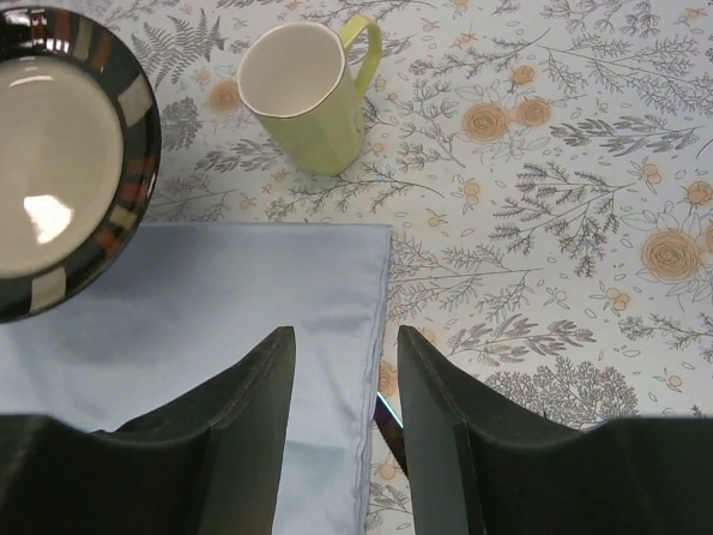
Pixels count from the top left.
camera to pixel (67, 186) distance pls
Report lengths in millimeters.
319 millimeters, roughly.
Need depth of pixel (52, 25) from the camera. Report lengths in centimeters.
It's roughly 32.6 centimeters from the lens.
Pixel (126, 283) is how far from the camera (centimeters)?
It's 44.5 centimeters away.
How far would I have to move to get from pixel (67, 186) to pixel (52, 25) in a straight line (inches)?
About 4.5 inches.
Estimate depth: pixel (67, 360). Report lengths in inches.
About 17.1 inches from the camera.
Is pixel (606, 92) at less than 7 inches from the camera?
No
